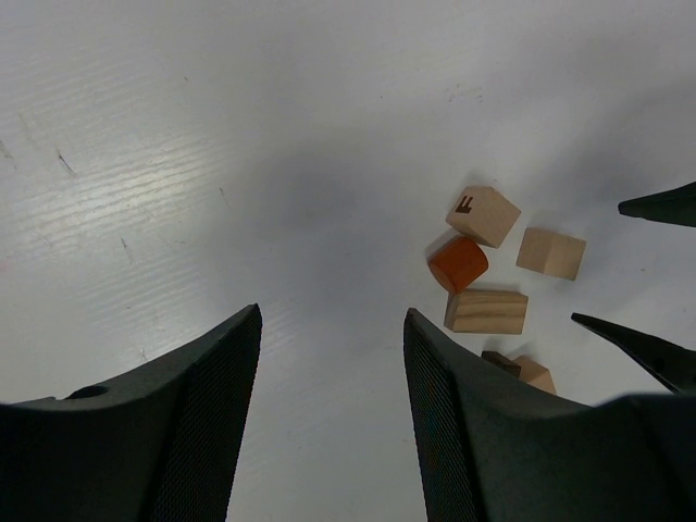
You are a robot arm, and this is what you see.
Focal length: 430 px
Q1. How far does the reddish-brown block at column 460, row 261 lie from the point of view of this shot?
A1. 28.0cm

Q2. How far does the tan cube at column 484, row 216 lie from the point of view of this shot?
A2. 27.4cm

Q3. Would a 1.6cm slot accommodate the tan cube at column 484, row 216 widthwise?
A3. no

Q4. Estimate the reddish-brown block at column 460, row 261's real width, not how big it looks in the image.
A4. 3.5cm

